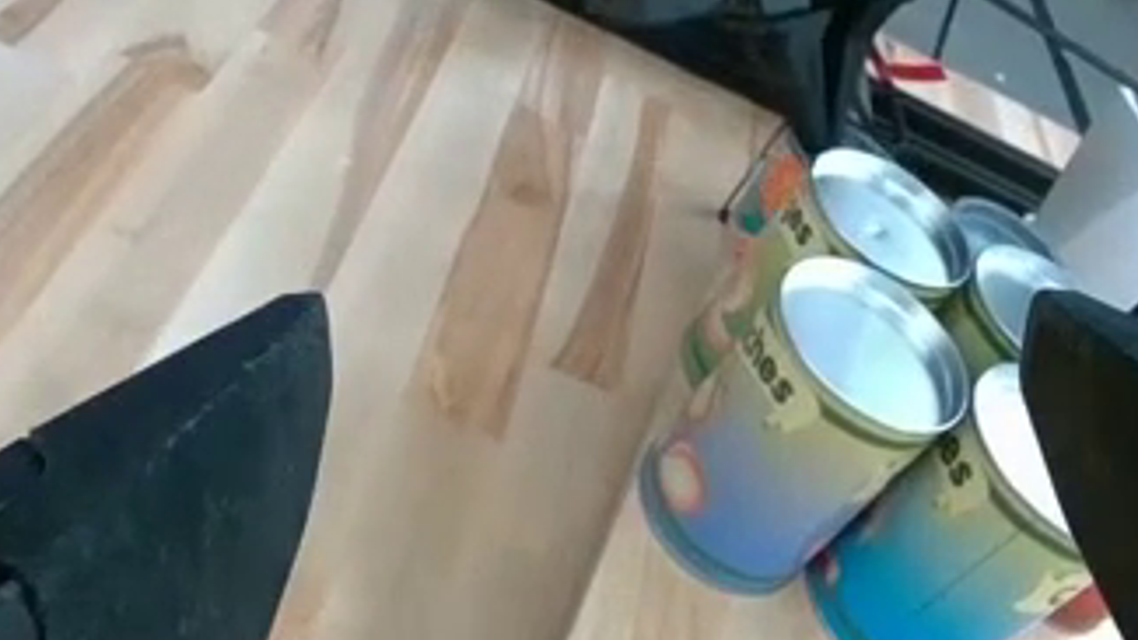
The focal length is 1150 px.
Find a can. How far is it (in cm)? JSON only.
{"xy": [835, 389], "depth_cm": 33.0}
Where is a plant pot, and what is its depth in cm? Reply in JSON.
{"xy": [1132, 215], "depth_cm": 59.1}
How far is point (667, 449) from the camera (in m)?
0.388
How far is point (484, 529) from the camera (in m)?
0.402
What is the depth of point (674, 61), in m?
0.704
